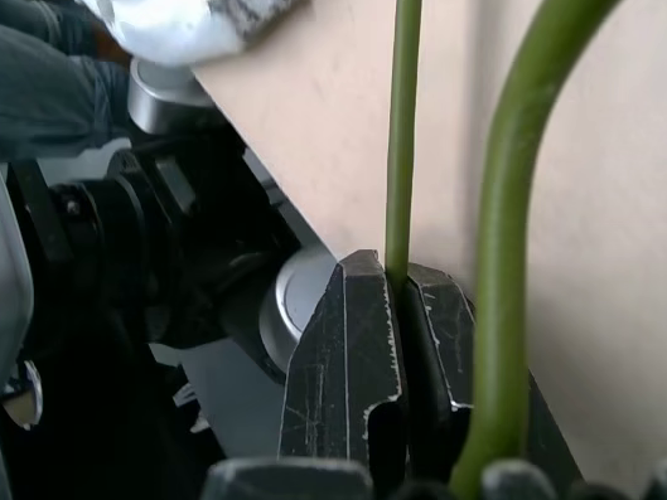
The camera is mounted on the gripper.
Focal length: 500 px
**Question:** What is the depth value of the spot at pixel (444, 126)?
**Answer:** 10 cm

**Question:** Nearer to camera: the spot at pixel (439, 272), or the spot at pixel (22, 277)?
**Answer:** the spot at pixel (439, 272)

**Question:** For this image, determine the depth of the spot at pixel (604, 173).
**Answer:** 8 cm

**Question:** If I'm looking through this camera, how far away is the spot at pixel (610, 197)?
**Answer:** 8 cm

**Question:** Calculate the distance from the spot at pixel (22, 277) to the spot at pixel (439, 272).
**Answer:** 21 cm

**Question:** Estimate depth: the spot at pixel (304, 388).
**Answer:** 6 cm

